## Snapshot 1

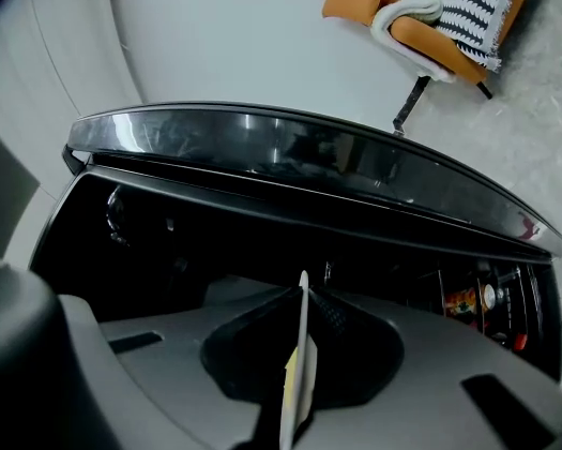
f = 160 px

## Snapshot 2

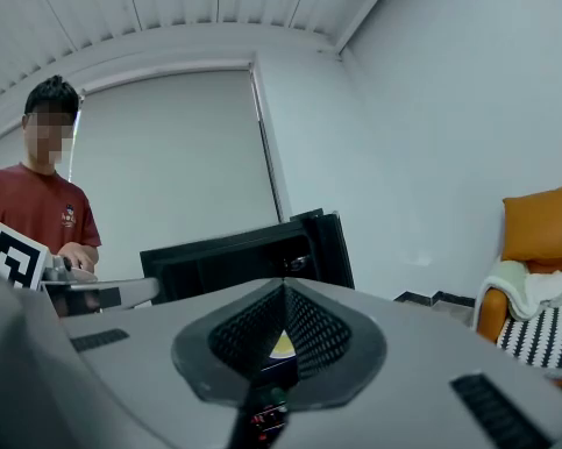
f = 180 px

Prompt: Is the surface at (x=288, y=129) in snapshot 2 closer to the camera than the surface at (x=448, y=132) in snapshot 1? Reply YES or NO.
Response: NO

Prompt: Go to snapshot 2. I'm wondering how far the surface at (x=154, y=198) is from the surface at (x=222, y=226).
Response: about 0.537 m

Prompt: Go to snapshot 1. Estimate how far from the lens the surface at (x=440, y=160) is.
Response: about 0.074 m

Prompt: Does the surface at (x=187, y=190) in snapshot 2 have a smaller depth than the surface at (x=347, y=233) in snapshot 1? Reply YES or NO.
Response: NO

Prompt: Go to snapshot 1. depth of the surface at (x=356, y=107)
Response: about 0.964 m

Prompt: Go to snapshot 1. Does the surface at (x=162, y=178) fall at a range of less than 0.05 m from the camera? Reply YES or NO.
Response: NO

